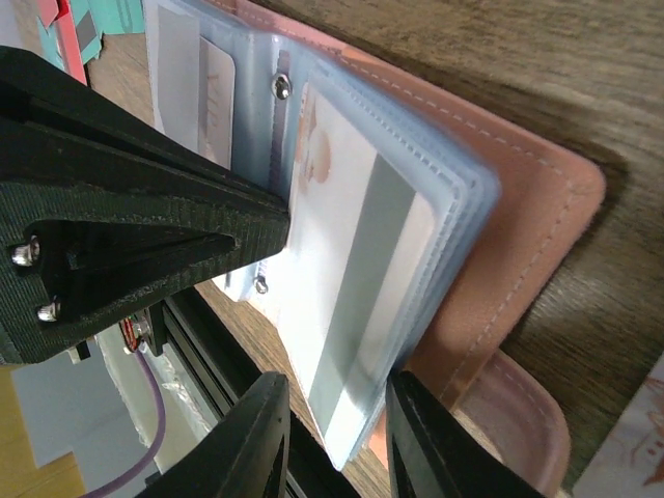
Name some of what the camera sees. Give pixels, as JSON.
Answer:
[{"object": "clear sleeve", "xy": [457, 202]}]

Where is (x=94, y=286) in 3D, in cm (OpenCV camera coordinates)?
(-6.6, 1.1, 11.4)

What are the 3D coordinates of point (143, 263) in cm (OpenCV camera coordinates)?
(-5.5, 0.4, 11.8)

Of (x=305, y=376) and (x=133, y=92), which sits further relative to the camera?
(x=133, y=92)

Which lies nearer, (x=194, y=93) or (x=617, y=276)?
(x=617, y=276)

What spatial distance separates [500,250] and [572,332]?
19mm

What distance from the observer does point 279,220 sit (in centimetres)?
11.5

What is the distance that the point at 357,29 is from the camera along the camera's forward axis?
86 millimetres

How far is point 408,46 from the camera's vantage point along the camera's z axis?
0.077 m

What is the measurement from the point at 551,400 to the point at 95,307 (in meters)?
0.111

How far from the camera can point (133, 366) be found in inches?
19.92

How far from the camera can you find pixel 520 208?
2.62 inches

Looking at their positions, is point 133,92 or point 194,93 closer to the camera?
point 194,93

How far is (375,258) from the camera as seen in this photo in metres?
0.081

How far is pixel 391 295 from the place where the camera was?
0.258ft

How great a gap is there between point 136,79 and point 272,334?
142mm

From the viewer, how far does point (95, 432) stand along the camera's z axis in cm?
326.7

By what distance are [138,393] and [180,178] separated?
1.821ft
